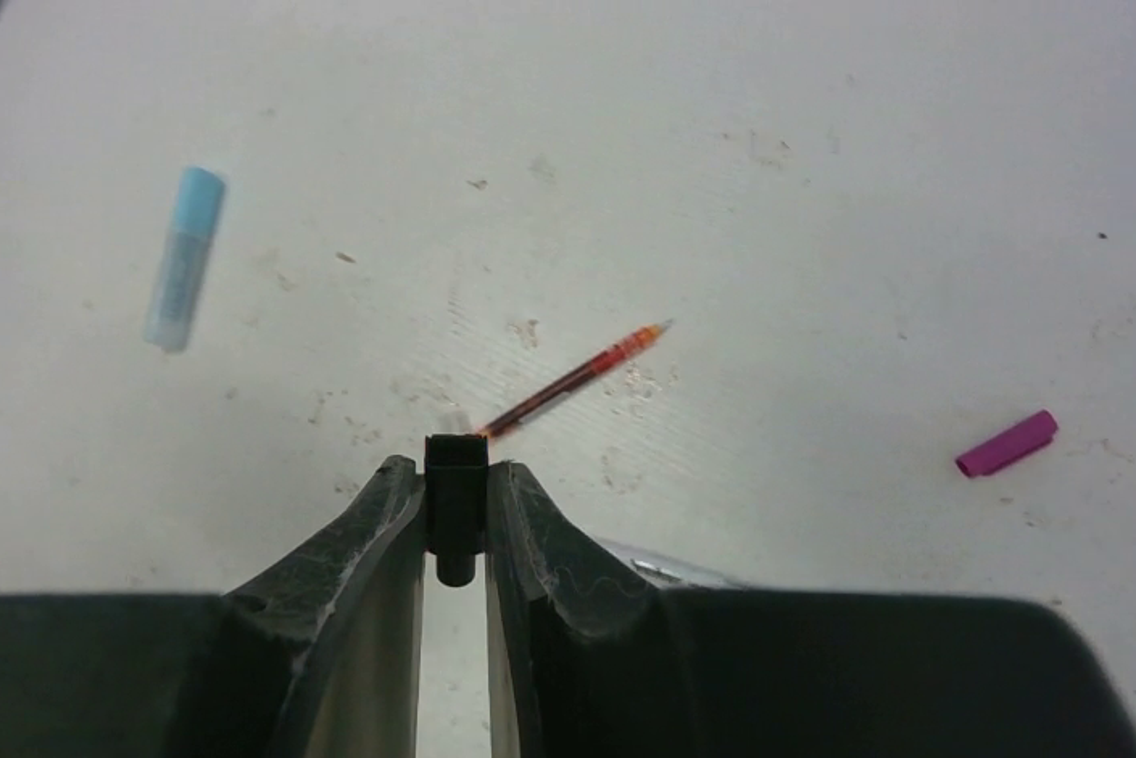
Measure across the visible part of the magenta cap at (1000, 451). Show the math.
True span ~ 4.4 cm
Edge pixels: (964, 472), (1054, 421)
Span in pixels = sqrt((1054 - 964)**2 + (472 - 421)**2) = 103 px
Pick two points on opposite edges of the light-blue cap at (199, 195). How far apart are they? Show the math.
True span ~ 4.3 cm
Edge pixels: (189, 234), (206, 171)
Span in pixels = sqrt((206 - 189)**2 + (234 - 171)**2) = 65 px
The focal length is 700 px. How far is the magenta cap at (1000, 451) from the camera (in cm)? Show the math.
Depth = focal length * true span / span in pixels = 700 * 4.4 / 103 = 29.9 cm
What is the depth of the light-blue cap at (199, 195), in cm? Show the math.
Depth = focal length * true span / span in pixels = 700 * 4.3 / 65 = 46.3 cm
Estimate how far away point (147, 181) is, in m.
0.482
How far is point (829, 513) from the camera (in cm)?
33.2
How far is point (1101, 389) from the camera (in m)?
0.311
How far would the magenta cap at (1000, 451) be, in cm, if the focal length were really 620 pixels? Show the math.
Depth = focal length * true span / span in pixels = 620 * 4.4 / 103 = 26.5 cm
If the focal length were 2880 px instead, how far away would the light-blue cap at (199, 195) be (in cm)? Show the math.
Depth = focal length * true span / span in pixels = 2880 * 4.3 / 65 = 190.5 cm
